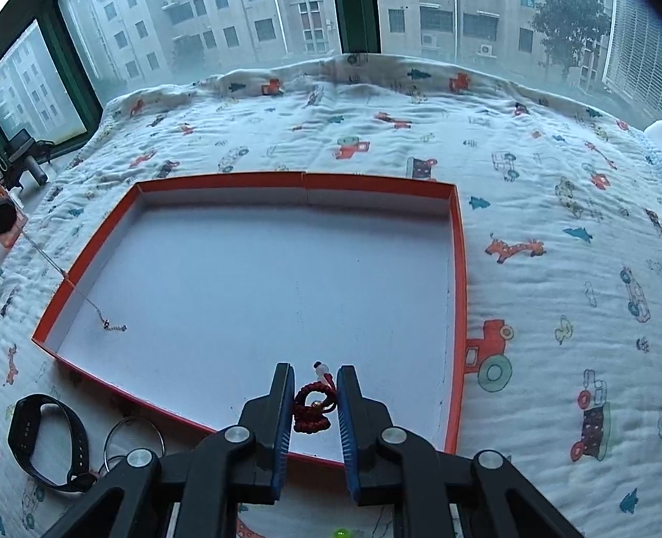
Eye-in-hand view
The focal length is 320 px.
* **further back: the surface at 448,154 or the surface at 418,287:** The surface at 448,154
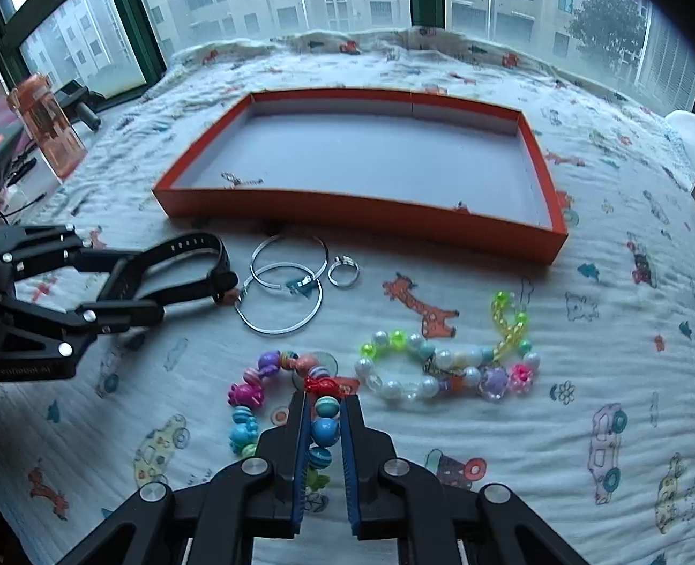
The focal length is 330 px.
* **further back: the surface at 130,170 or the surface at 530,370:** The surface at 130,170
